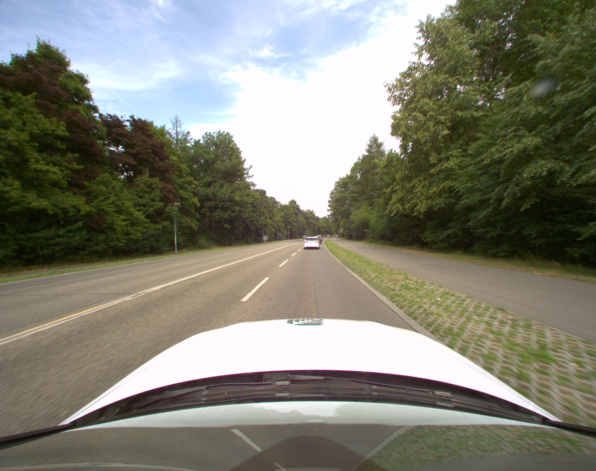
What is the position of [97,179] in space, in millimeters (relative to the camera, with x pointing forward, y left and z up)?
(16963, 15581, 4109)

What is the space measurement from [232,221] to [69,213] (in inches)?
1118

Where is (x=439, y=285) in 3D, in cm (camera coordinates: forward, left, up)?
(621, -384, -142)

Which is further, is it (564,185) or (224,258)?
(224,258)

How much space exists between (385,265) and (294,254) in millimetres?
9339

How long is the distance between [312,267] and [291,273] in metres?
1.91

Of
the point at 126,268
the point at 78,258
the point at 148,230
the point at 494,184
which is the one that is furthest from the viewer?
the point at 148,230

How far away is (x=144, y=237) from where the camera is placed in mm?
20009

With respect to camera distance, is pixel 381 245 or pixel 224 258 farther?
pixel 381 245

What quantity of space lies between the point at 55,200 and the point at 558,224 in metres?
23.6

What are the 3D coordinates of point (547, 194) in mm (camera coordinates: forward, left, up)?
(7944, -8738, 1387)

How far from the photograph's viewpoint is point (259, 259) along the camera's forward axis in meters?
14.7

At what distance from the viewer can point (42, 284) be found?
749 centimetres

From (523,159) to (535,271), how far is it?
13.9 feet

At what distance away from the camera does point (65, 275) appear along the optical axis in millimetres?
9543

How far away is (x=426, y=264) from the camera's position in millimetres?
10429

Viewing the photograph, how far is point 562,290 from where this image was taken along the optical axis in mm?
5376

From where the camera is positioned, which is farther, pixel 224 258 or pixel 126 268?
pixel 224 258

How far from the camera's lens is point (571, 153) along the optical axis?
746 cm

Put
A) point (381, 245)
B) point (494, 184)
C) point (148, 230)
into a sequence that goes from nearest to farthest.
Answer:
1. point (494, 184)
2. point (148, 230)
3. point (381, 245)

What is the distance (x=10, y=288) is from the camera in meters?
6.87

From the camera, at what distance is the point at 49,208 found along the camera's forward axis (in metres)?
12.5

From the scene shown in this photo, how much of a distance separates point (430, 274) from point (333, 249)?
622 inches
